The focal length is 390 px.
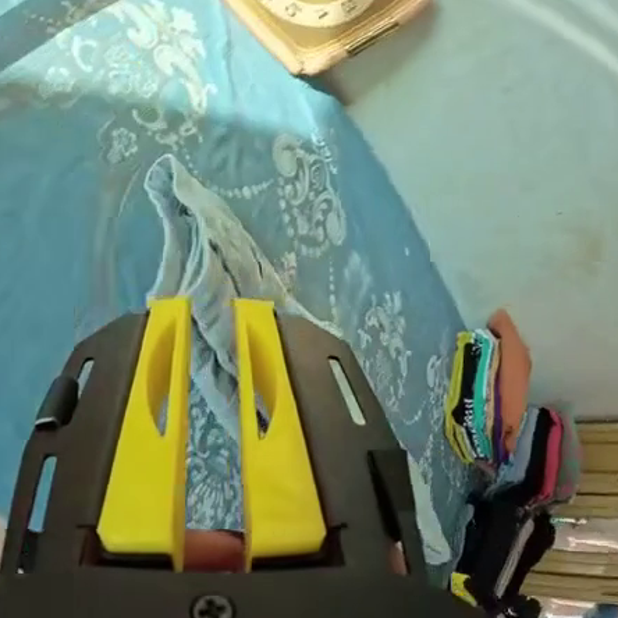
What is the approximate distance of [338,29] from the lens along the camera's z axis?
3.248ft

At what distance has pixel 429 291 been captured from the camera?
5.222 feet

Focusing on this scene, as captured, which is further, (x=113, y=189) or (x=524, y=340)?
(x=524, y=340)

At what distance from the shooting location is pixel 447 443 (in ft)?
5.36

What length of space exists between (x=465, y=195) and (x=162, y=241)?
118.1 cm

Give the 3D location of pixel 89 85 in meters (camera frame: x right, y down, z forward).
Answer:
(-0.392, -0.435, 0.592)

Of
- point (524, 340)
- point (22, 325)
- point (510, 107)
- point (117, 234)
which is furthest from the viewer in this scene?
point (524, 340)

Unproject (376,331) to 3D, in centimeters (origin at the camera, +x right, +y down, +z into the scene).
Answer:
(21.3, 7.0, 122.8)

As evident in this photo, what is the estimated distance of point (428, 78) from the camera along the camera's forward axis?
3.697 ft

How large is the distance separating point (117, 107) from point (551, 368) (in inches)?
88.47

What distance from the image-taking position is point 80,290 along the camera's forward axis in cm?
54.4

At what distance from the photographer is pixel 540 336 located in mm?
1807

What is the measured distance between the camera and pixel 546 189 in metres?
1.27

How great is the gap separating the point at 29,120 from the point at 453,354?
1.74m

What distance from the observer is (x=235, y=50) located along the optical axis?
0.93m

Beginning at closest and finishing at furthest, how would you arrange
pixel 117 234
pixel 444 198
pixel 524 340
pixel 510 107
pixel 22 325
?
1. pixel 22 325
2. pixel 117 234
3. pixel 510 107
4. pixel 444 198
5. pixel 524 340

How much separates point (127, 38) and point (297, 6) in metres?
0.56

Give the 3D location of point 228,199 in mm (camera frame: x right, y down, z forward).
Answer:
(-168, -240, 823)

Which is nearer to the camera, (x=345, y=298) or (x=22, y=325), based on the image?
(x=22, y=325)

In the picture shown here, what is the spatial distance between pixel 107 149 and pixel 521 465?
2169 mm

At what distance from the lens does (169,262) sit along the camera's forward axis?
0.65 m

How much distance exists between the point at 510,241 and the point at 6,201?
1.64 m

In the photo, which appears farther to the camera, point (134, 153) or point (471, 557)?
point (471, 557)
